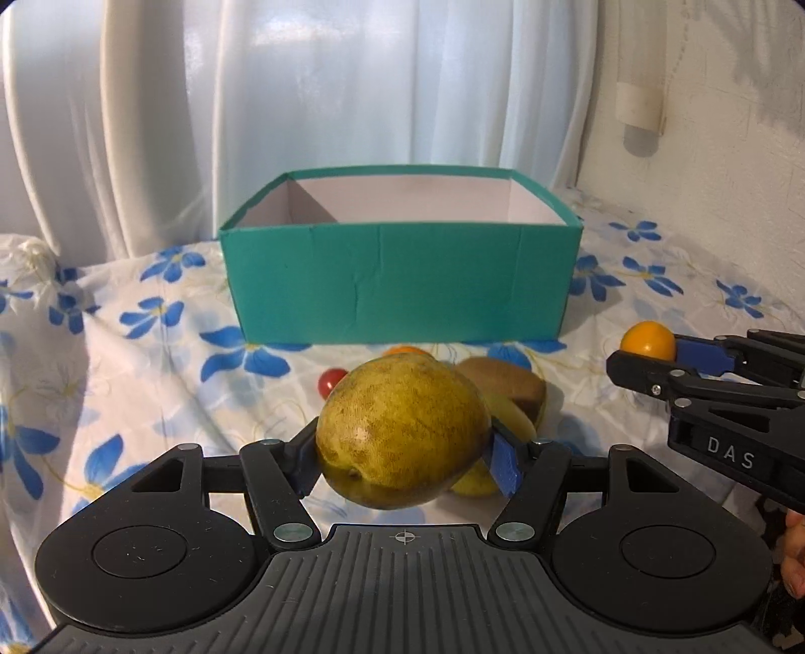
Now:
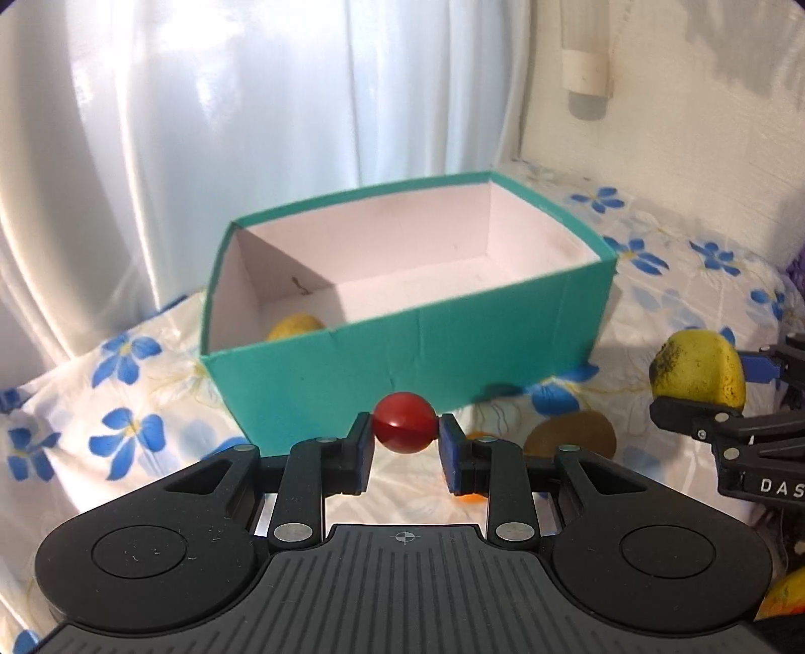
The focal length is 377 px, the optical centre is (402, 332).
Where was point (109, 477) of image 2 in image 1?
[127, 336]
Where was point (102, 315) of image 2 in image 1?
[166, 227]
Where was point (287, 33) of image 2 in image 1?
[362, 35]
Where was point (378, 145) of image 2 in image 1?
[432, 144]
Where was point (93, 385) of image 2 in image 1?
[141, 279]
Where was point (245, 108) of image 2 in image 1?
[318, 90]
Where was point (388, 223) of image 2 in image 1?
[415, 199]
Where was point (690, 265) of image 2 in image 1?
[708, 297]
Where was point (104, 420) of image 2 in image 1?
[140, 303]
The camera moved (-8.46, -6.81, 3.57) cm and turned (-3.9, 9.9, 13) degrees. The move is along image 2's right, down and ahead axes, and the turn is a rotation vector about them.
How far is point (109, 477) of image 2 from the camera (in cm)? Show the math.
Match in image 1: (127, 336)
Lens distortion: too large to triangulate
Estimated depth: about 23.5 cm
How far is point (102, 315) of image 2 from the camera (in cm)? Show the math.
Match in image 1: (166, 227)
Lens distortion: too large to triangulate
Estimated depth: about 33.2 cm
